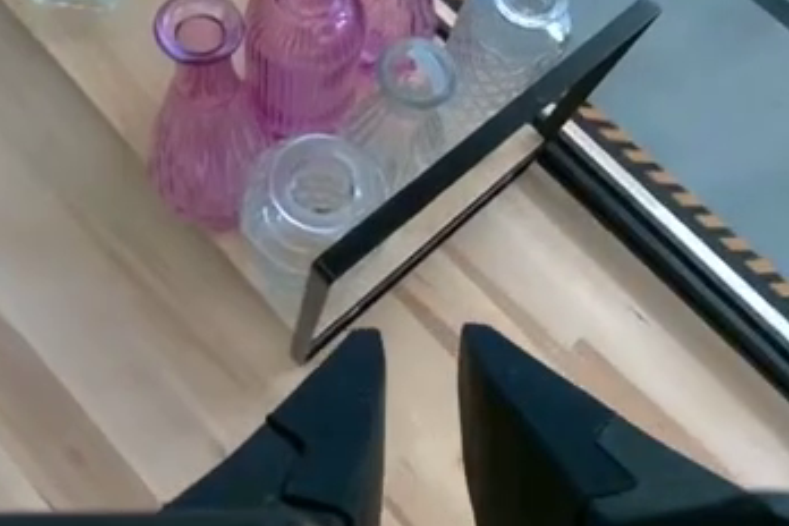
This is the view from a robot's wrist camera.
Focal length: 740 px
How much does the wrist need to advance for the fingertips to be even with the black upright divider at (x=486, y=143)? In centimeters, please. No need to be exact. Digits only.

20

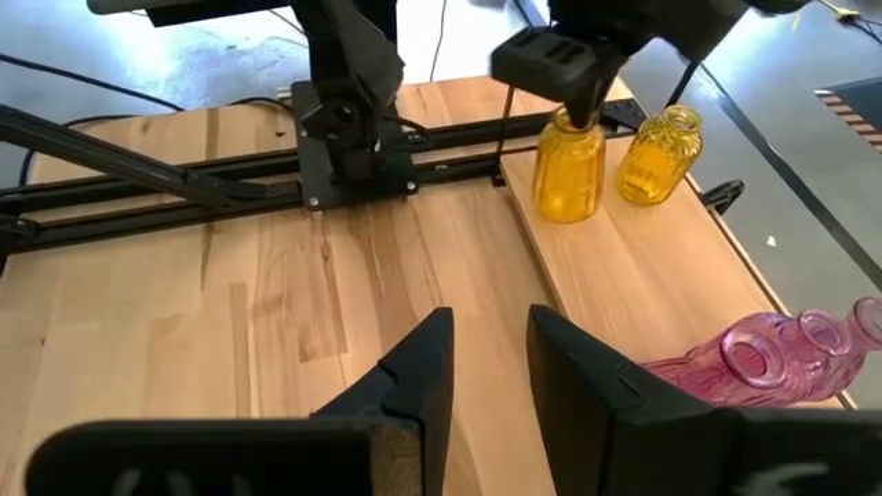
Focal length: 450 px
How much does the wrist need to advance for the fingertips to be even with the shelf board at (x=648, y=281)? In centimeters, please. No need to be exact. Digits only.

29

